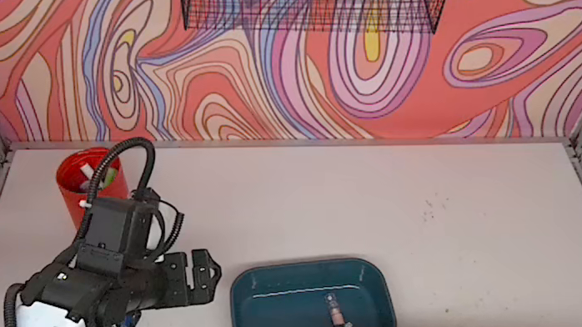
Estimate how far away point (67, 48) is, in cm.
109.8
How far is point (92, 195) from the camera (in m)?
0.629
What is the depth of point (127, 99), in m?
1.184
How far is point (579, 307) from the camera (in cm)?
99.6
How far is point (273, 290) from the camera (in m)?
1.001
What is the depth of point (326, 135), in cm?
125.9
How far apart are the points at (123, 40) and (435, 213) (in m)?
0.645
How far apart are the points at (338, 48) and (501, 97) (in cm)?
34.6
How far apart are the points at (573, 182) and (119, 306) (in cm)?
95.2
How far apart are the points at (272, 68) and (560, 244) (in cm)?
60.7
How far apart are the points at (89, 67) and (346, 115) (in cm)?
50.4
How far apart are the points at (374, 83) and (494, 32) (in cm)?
22.7
